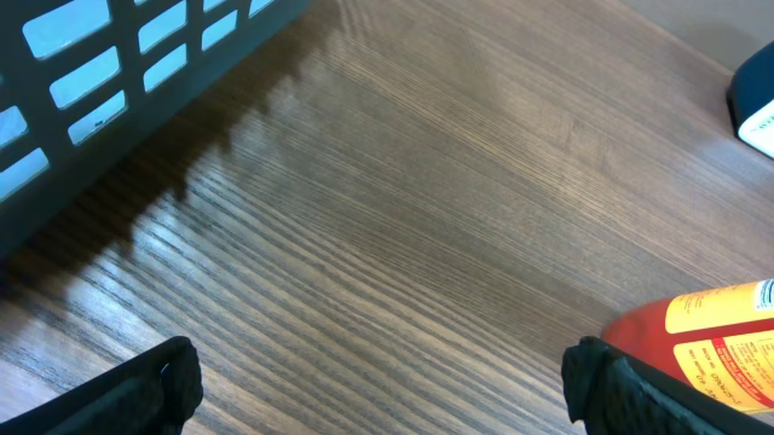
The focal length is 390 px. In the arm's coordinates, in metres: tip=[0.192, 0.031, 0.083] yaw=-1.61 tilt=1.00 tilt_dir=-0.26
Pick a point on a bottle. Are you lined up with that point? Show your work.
Bottle: at (699, 334)
Spot straight below the gripper: (316, 392)
Error right in the image ≈ 0.166 m
Error up in the image ≈ 0.025 m
Image right, in the arm's axes = (cos(yaw), sin(yaw)) = (cos(-1.61), sin(-1.61)) = (-0.039, -0.999)
Image up, in the arm's axes = (-sin(yaw), cos(yaw)) = (0.999, -0.039)
Move = error right × image right + error up × image up = 0.166 × (-0.039, -0.999) + 0.025 × (0.999, -0.039) = (0.019, -0.167) m
Goal = tip + move = (0.192, 0.031) + (0.019, -0.167) = (0.211, -0.136) m
Length of the move = √(0.019² + (-0.167)²) = 0.168 m
Lined up (within 0.02 m)? 0.168 ≥ 0.02, so no
